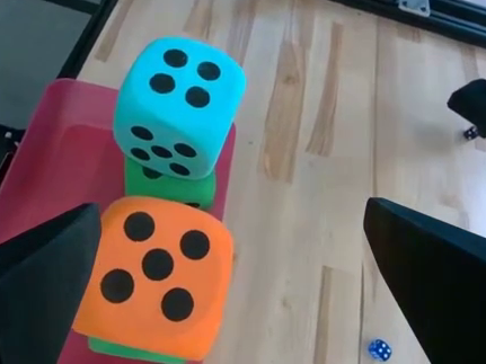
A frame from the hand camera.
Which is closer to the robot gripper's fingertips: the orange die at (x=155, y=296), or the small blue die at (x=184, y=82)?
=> orange die
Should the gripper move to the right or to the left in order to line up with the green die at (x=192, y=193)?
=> left
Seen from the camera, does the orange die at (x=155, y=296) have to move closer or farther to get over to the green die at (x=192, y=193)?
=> farther
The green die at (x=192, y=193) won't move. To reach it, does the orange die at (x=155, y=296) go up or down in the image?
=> up
